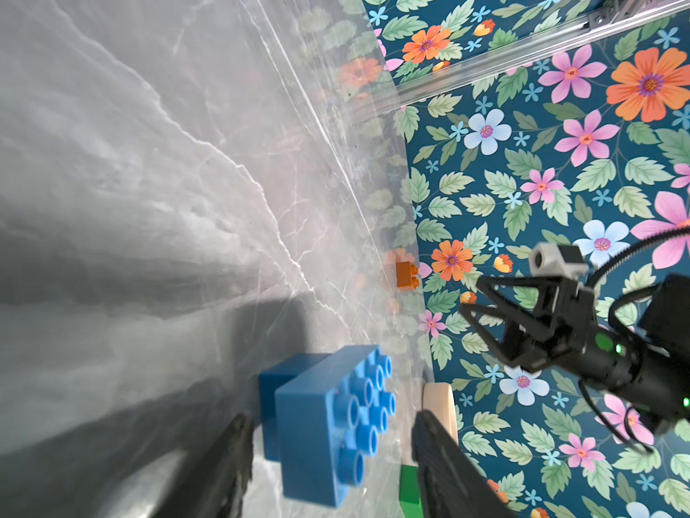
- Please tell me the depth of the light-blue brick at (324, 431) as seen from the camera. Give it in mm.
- Depth: 82 millimeters.
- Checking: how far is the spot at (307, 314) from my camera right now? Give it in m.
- Depth: 0.156 meters.
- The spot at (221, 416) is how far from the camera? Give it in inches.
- Roughly 3.7 inches.
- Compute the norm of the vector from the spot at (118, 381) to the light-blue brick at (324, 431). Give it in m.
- 0.054 meters or so.
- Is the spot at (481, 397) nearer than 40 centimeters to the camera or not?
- no
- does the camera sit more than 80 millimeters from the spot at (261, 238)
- yes
